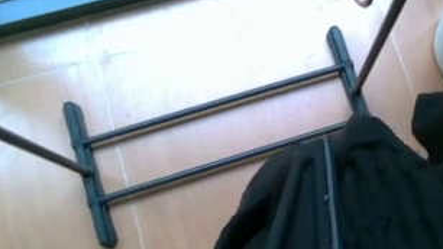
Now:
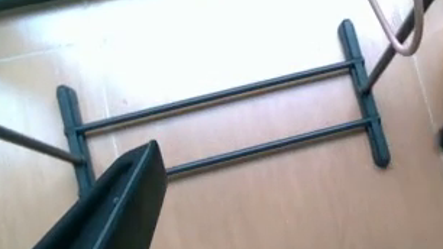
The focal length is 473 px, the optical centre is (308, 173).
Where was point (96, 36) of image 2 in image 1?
[98, 55]
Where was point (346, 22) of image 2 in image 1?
[334, 29]
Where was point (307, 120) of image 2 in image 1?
[302, 123]
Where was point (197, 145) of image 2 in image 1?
[198, 151]
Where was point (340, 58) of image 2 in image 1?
[330, 62]
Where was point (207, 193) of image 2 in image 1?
[210, 197]
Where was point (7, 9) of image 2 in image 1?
[14, 34]
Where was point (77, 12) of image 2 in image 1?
[79, 33]
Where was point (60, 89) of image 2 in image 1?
[66, 105]
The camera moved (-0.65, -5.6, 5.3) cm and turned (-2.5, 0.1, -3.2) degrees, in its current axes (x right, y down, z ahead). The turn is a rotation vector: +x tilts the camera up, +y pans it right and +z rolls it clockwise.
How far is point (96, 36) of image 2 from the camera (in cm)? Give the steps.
In image 1: (98, 55)
Lens distortion: small
With the camera's turn undone = (98, 55) rotated by (2.5, -0.1, 3.2) degrees = (102, 21)
Disparity in y = 21 − 36 = -15 px
Pixels from centre = 21 − 173 = -152 px
Depth = (focal length × move down − pixels from centre × move ahead) / disparity = (473 × (-5.6) − (-152) × 5.3) / (-15) = (-2648.8 − (-805.6)) / (-15) = -1843.2 / (-15) = 122.9 cm
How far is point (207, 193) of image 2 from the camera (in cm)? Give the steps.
In image 1: (210, 197)
Lens distortion: small
With the camera's turn undone = (210, 197) rotated by (2.5, -0.1, 3.2) degrees = (209, 171)
Disparity in y = 171 − 193 = -22 px
Pixels from centre = 171 − 173 = -2 px
Depth = (focal length × move down − pixels from centre × move ahead) / disparity = (473 × (-5.6) − (-2) × 5.3) / (-22) = (-2648.8 − (-10.6)) / (-22) = -2638.2 / (-22) = 119.9 cm
